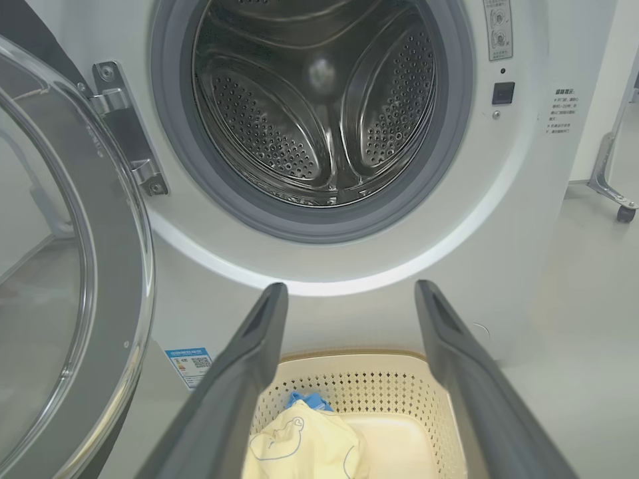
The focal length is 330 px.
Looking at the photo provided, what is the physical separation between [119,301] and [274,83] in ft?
0.886

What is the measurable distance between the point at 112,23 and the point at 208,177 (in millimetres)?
166

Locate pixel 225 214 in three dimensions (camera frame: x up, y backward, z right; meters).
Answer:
(0.030, -0.422, -0.118)

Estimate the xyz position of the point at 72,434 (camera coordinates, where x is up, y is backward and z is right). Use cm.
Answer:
(-12.3, -20.3, -15.6)

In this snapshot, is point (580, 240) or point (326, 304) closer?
point (326, 304)

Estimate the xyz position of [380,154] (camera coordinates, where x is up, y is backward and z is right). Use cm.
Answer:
(10.6, -40.5, 7.5)

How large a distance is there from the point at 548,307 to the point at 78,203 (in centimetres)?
81.6

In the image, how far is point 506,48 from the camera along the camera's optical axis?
316 mm

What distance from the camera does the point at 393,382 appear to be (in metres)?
0.477

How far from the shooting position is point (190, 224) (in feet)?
1.402

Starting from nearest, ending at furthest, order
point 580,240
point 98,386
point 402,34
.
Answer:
point 98,386 → point 402,34 → point 580,240

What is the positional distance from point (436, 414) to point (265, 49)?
504 millimetres

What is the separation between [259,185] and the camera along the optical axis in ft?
1.386

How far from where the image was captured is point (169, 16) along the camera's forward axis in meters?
0.317

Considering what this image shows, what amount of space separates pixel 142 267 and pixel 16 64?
0.448 ft

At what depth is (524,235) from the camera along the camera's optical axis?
405 mm

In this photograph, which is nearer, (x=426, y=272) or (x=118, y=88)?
(x=118, y=88)

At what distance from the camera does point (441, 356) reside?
0.260ft

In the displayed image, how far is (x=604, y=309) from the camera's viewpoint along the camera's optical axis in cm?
64.0

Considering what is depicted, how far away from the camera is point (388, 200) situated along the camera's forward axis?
0.403 metres

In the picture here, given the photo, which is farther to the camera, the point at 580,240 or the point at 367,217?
the point at 580,240

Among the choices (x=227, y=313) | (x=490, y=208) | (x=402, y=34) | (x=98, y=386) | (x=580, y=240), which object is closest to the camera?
(x=98, y=386)

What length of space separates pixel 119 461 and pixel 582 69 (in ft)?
2.667
